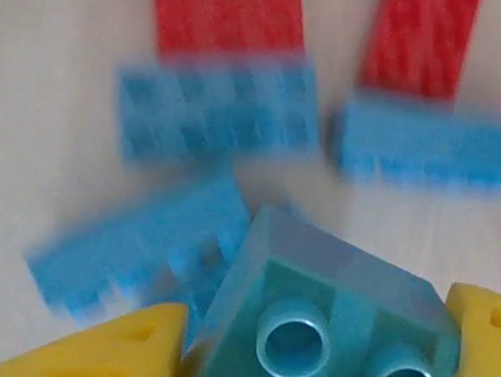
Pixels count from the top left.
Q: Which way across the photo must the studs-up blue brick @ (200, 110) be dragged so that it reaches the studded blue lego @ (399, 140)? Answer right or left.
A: right
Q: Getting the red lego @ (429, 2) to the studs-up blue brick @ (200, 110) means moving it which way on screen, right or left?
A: left
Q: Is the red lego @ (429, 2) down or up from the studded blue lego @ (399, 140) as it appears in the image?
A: up
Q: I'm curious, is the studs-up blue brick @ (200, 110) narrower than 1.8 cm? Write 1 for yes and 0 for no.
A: 0
